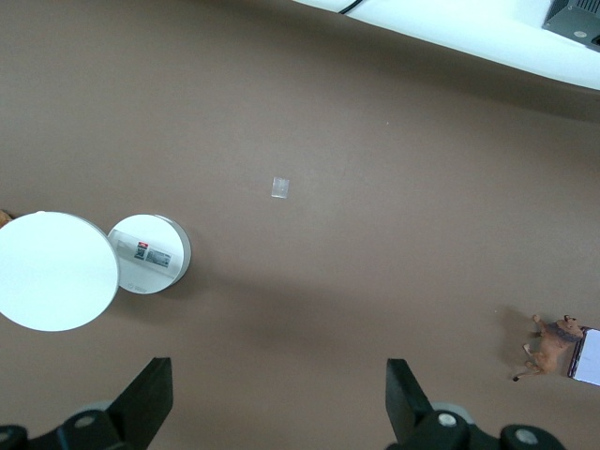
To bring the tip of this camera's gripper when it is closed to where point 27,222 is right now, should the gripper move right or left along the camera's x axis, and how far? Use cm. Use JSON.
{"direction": "left", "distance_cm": 24.6}

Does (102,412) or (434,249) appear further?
(434,249)

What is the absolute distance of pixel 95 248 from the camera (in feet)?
1.144

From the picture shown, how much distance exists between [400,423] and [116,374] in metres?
0.575

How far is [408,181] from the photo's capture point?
0.568 metres

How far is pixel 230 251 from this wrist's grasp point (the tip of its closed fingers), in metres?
0.416

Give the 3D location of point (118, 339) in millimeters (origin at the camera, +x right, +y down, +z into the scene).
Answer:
(-290, 174, 567)

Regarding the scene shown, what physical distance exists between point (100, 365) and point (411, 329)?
49.4 cm

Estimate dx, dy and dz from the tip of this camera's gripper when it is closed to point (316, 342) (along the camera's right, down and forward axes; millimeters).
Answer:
(32, 117, 410)

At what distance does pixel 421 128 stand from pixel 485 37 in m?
0.176

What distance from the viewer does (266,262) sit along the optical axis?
0.568 metres

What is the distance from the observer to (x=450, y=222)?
57.2cm

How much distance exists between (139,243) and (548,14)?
719 millimetres

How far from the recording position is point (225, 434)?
576 mm

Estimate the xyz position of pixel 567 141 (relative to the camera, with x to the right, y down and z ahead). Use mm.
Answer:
(421, -140, 572)

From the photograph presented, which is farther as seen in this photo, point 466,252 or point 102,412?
point 466,252

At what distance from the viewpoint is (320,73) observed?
55.9cm

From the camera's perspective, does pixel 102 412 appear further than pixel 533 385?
No

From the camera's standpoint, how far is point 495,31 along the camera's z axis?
565 mm

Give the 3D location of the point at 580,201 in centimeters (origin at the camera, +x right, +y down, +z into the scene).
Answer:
(44.5, -4.5, 57.6)

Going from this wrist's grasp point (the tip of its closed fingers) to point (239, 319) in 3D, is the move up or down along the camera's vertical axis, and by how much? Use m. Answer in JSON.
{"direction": "down", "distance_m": 0.079}

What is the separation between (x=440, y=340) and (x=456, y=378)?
0.068 metres

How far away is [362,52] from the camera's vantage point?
1.835 feet

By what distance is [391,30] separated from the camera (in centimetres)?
56.0

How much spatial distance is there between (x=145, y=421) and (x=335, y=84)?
53.3 centimetres
